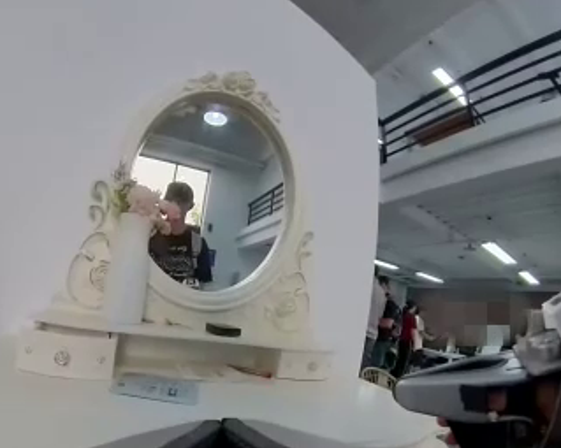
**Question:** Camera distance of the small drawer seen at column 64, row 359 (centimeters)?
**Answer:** 29.1 centimeters.

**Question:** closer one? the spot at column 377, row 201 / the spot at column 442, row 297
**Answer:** The spot at column 377, row 201.

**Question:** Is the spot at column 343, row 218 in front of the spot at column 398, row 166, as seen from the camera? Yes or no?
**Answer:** Yes.

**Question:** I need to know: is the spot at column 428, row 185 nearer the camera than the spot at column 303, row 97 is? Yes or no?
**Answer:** No.

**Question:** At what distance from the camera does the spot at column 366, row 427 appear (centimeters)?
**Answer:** 36.8 centimeters.

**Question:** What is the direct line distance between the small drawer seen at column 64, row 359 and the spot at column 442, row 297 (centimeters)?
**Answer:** 662.6 centimeters.

